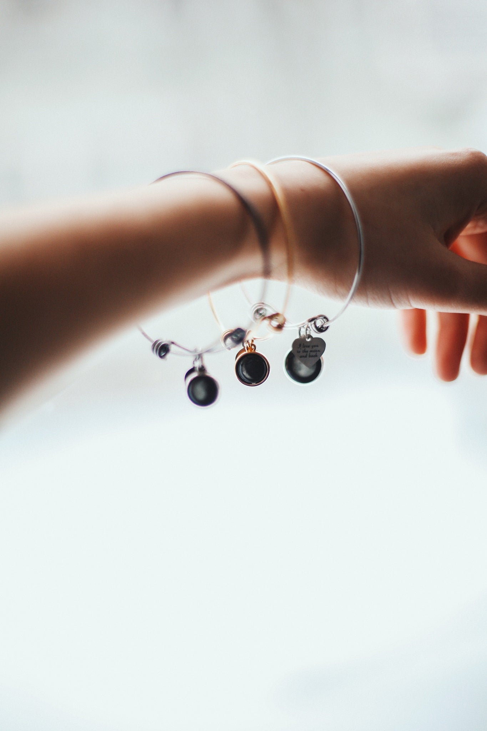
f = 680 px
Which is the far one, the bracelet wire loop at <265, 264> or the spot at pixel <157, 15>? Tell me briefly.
That would be the spot at pixel <157, 15>.
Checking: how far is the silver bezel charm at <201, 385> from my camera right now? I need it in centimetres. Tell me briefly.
The silver bezel charm at <201, 385> sits about 26.2 centimetres away.
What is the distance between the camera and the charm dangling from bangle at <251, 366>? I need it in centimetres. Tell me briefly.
I'd estimate 26.3 centimetres.
